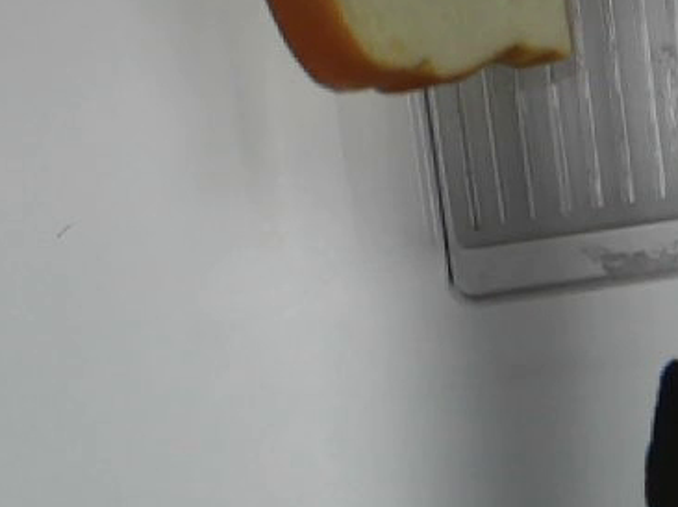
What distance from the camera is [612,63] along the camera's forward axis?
0.327m

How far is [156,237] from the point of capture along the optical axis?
340mm

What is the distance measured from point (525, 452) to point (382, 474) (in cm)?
5.4

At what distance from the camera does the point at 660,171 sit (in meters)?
0.335

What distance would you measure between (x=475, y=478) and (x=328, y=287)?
0.091m

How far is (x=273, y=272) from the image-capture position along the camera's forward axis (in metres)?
0.343

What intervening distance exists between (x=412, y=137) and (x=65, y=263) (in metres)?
0.138

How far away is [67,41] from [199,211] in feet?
0.259

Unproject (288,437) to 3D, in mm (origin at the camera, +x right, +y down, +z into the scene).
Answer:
(-20, 70, 354)

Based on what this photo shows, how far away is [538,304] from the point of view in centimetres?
34.5

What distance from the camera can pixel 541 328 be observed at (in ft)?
1.137

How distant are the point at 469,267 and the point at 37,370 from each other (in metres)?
0.169

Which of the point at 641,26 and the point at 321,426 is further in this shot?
the point at 321,426

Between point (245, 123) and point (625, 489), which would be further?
point (625, 489)

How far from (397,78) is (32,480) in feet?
0.735

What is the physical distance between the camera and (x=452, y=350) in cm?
34.8

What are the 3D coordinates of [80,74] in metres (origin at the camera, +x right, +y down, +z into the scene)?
(-0.095, -0.066, 0.328)

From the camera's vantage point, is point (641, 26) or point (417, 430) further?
point (417, 430)

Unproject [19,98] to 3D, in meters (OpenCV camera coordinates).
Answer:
(-0.118, -0.057, 0.330)

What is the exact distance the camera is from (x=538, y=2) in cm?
29.2

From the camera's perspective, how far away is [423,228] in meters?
0.340
